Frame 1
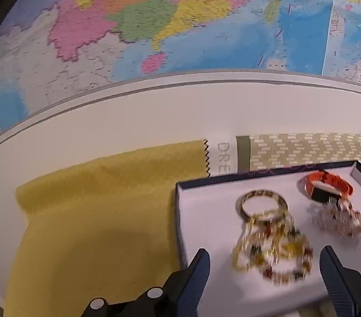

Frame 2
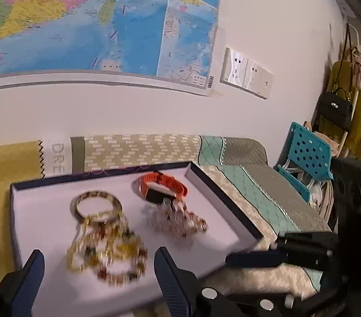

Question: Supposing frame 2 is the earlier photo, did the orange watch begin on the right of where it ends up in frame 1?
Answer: No.

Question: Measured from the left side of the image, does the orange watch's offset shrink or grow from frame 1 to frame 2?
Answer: Shrink.

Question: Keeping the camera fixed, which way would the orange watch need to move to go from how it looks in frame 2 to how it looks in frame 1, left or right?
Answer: Right.

